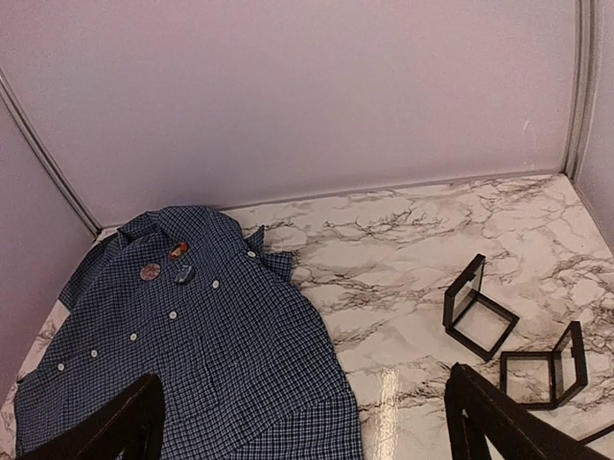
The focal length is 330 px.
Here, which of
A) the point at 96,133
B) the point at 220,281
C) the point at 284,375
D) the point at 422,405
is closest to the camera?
the point at 422,405

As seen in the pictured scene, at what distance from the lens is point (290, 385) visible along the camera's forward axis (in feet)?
1.19

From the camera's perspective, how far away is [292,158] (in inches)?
24.19

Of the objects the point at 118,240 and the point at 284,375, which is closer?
the point at 284,375

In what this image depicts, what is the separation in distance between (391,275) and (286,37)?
0.39 metres

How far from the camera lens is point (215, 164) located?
2.143ft

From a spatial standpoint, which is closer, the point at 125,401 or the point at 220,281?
the point at 125,401

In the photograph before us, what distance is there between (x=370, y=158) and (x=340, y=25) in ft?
0.80

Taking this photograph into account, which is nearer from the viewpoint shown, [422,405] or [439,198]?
[422,405]

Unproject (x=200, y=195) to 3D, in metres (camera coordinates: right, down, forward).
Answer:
(-0.222, -0.073, 0.719)

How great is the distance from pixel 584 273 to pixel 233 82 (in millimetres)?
627

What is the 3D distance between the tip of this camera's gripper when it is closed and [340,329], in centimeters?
33.3

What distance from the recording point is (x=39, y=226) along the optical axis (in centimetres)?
69.6

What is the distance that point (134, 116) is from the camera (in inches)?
23.66

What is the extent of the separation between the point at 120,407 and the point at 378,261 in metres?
0.44

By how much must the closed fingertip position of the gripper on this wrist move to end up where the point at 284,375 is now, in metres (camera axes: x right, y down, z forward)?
(-0.019, 0.126, 0.278)

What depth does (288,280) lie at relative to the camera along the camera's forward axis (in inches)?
19.46

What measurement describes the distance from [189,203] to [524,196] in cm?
69.4

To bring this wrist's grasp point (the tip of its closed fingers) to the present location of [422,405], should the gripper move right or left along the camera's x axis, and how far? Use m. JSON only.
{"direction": "right", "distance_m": 0.133}

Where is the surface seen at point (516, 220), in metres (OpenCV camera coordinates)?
(0.342, -0.010, 0.444)

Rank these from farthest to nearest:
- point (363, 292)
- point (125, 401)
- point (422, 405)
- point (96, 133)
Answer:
point (96, 133) → point (363, 292) → point (422, 405) → point (125, 401)

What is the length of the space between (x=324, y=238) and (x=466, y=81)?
1.154ft

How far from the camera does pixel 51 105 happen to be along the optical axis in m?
0.60

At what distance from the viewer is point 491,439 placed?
0.205 feet

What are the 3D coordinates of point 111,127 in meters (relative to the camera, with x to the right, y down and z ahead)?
(-0.412, -0.219, 0.627)

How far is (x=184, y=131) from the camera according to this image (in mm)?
611

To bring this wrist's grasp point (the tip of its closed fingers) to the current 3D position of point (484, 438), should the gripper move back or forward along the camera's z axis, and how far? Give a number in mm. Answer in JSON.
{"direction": "back", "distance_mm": 19}
